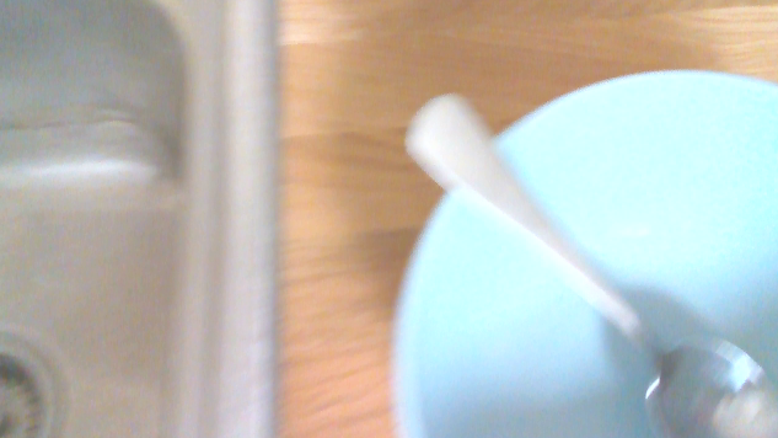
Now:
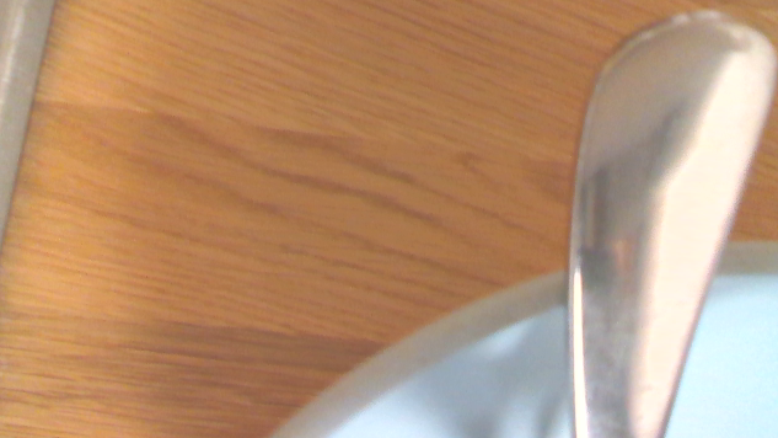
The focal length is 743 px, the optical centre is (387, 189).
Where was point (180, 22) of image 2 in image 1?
[341, 87]
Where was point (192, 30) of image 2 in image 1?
[348, 89]
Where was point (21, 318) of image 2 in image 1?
[294, 242]
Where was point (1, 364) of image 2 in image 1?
[289, 266]
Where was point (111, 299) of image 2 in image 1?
[336, 226]
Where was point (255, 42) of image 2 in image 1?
[381, 89]
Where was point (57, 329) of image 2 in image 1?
[313, 244]
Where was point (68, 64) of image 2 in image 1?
[291, 117]
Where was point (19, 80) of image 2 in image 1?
[271, 128]
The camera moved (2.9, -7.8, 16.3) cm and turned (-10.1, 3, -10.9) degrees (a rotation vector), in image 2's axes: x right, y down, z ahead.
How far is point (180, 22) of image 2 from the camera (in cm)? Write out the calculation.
Same point in image 1: (341, 87)
Lens distortion: small
With the camera's turn undone = (341, 87) rotated by (10.1, -3, 10.9) degrees = (333, -62)
Shift in x = 333 - 180 = 153 px
Pixels from centre = 333 - 387 = -54 px
Depth = (focal length * move right - pixels from centre * move ahead) / shift = (743 * 2.9 - (-54) * 16.3) / 153 = (2154.7 - (-880.2)) / 153 = 3034.9 / 153 = 19.8 cm
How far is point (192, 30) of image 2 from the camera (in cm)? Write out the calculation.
Same point in image 1: (348, 89)
Lens distortion: small
With the camera's turn undone = (348, 89) rotated by (10.1, -3, 10.9) degrees = (340, -59)
Shift in x = 340 - 192 = 148 px
Pixels from centre = 340 - 387 = -47 px
Depth = (focal length * move right - pixels from centre * move ahead) / shift = (743 * 2.9 - (-47) * 16.3) / 148 = (2154.7 - (-766.1)) / 148 = 2920.8 / 148 = 19.7 cm
